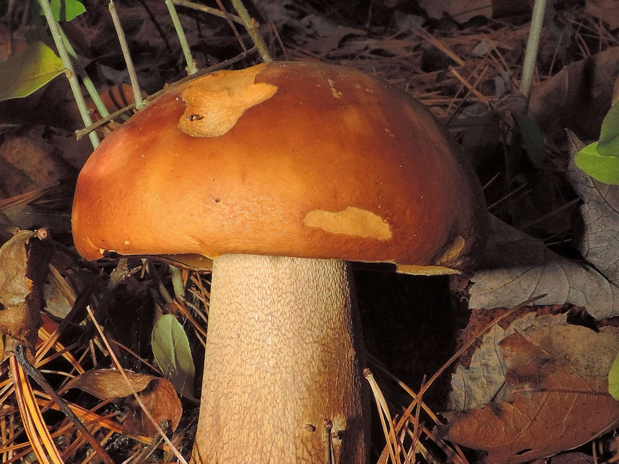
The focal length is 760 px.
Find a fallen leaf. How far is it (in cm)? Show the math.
Pixel: (146, 391)
Endpoints: (80, 375), (180, 417)
Size in pixels = √((180 − 80)² + (417 − 375)²) = 108 px
Physical size ≈ 3.4 cm
Distance from the camera = focal length × physical size / size in pixels = 760 × 3.4 / 108 = 23.9 cm
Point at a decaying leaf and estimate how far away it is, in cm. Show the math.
Pixel: (20, 286)
Endpoints: (11, 336), (31, 231)
Size in pixels = √((31 − 11)² + (336 − 231)²) = 107 px
Physical size ≈ 3.3 cm
Distance from the camera = focal length × physical size / size in pixels = 760 × 3.3 / 107 = 23.4 cm
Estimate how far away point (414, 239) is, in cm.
20.4
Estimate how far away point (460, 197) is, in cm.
21.2
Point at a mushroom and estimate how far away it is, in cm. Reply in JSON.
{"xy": [283, 252], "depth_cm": 19.8}
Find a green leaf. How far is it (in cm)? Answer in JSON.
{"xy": [9, 79], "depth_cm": 25.3}
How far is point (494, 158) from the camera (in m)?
0.311
